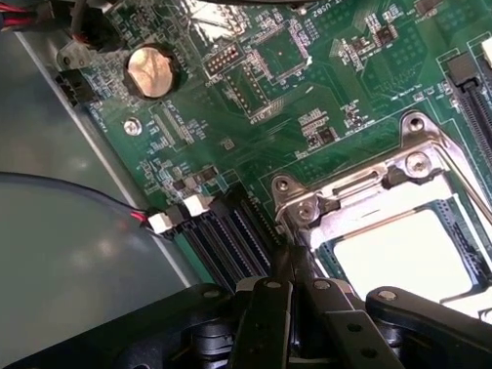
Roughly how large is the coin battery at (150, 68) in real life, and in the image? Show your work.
Real size ≈ 2.1 cm
Opposite edges: (137, 48), (166, 92)
Size in the image = √((166 − 137)² + (92 − 48)²) = 53 px
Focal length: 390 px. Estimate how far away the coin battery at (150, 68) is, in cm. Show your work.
Depth = focal length × real size ÷ size in the image = 390 × 2.1 ÷ 53 = 15.5 cm
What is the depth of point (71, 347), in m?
0.08
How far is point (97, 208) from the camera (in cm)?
15.9
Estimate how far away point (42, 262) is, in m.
0.13
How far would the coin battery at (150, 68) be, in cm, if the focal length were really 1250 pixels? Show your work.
Depth = focal length × real size ÷ size in the image = 1250 × 2.1 ÷ 53 = 49.5 cm
